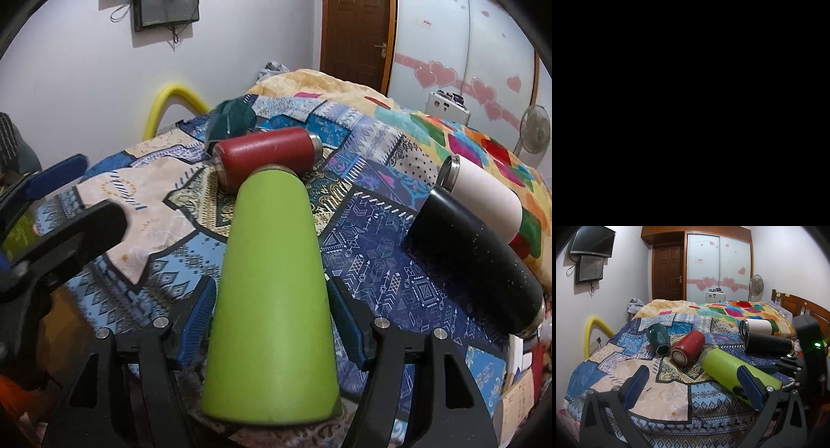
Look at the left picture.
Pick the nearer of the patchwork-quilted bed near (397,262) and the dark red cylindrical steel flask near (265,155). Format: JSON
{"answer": "patchwork-quilted bed"}
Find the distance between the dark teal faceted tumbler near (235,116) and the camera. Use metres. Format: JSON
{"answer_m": 0.27}
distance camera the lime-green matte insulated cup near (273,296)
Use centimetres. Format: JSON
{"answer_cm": 9}
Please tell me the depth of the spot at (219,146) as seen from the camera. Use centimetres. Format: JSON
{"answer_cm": 20}
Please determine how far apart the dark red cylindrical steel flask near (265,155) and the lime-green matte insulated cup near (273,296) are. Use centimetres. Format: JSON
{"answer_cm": 16}
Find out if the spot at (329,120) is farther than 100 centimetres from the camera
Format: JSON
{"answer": false}
